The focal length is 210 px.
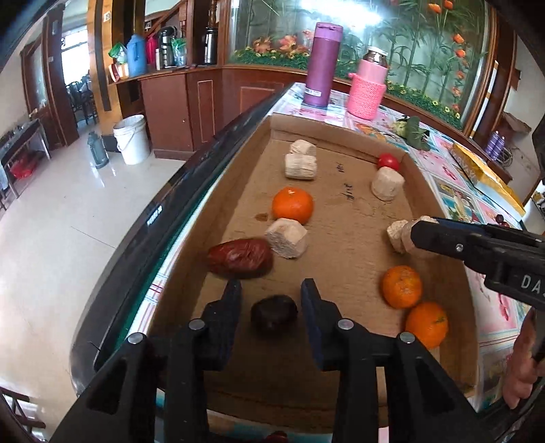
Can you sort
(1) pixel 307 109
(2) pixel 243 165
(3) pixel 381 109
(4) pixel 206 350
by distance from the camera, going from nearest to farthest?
(4) pixel 206 350 → (2) pixel 243 165 → (1) pixel 307 109 → (3) pixel 381 109

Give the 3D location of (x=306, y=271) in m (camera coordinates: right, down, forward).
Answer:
(0.025, 0.030, 0.147)

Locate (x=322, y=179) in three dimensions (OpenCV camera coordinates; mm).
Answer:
(56, -55, 221)

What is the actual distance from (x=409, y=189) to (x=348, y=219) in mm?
122

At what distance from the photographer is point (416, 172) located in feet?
0.70

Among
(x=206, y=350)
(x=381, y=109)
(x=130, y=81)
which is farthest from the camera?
(x=130, y=81)

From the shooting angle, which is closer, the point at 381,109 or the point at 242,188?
the point at 242,188

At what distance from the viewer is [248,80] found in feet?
3.63

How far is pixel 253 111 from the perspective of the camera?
35.0 centimetres

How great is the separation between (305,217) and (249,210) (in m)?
0.05

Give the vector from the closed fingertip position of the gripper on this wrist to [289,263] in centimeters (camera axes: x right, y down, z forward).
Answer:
(1.3, -1.0, 2.0)

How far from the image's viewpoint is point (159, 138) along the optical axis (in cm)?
138.7

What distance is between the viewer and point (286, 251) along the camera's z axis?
0.14 meters

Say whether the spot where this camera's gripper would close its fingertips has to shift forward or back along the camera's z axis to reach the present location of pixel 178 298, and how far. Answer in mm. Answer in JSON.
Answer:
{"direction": "back", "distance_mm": 24}

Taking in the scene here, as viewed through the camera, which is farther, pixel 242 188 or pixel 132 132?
pixel 132 132

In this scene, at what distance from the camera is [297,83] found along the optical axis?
543mm

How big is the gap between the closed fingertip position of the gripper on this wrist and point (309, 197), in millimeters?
75

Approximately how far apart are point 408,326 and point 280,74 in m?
1.38

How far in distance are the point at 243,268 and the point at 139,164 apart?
183.8 centimetres

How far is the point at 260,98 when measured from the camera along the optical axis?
1.19 meters

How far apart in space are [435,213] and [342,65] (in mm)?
1339

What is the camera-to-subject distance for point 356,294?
138mm

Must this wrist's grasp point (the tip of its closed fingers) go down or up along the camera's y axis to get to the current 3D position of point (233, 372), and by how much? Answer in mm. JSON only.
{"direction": "down", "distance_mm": 48}

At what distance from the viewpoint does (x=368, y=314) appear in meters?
0.13

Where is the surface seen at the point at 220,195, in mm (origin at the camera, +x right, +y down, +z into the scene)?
(-38, -26, 153)

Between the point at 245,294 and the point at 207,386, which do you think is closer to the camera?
the point at 207,386

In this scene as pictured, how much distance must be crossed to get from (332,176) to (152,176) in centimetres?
155.2
